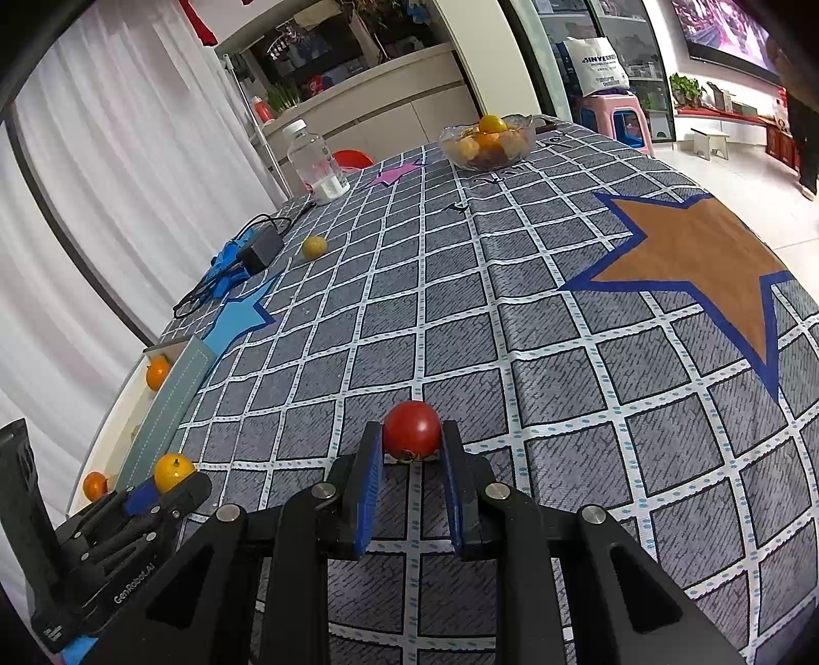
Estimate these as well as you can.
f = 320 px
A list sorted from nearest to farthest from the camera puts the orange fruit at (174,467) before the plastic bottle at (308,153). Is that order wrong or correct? correct
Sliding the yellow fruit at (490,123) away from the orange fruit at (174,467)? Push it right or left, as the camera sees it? right
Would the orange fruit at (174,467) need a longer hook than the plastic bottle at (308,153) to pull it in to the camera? no
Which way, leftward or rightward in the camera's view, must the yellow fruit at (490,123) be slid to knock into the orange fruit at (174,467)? leftward
